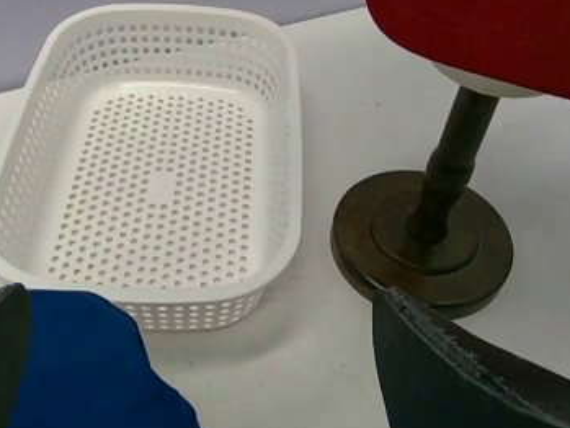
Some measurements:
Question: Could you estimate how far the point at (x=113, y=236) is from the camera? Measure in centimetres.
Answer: about 55 cm

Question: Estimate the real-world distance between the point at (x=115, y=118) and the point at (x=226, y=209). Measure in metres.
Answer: about 0.17 m

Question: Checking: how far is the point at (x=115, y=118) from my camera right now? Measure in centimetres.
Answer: about 65 cm

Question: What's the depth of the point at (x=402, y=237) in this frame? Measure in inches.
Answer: about 22 in

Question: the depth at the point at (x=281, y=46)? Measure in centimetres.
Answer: about 63 cm

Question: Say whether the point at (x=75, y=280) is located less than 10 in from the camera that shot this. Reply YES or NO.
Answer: NO

